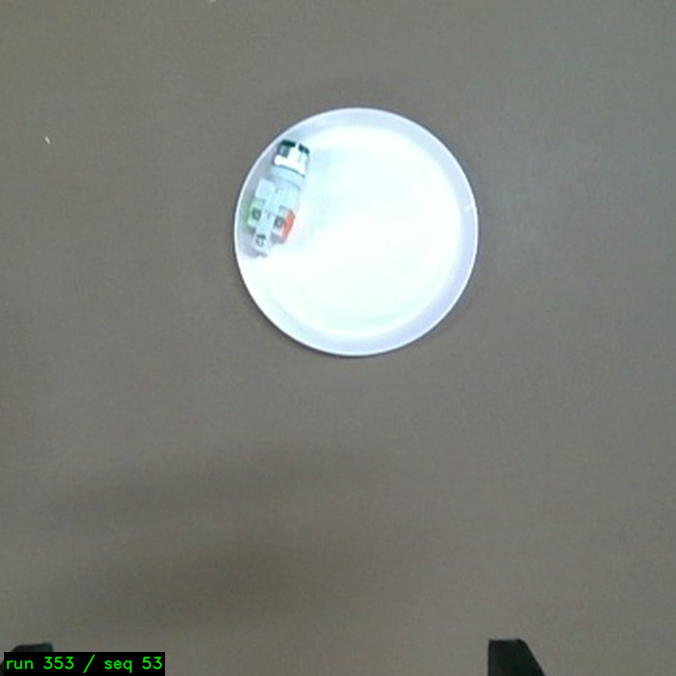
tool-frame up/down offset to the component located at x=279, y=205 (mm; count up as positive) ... 150
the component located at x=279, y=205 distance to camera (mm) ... 535
